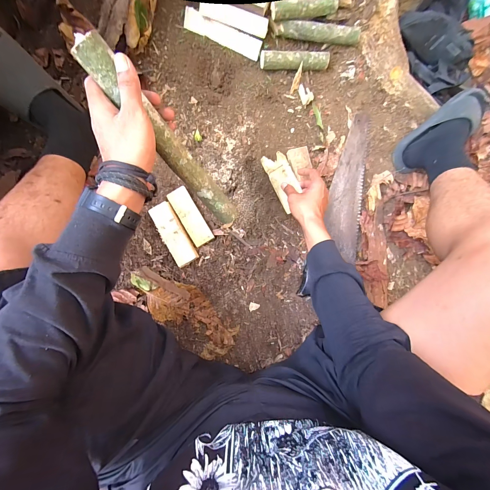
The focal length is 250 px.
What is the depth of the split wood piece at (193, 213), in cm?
60.9
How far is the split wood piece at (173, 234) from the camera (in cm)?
59.9
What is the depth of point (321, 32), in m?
0.592
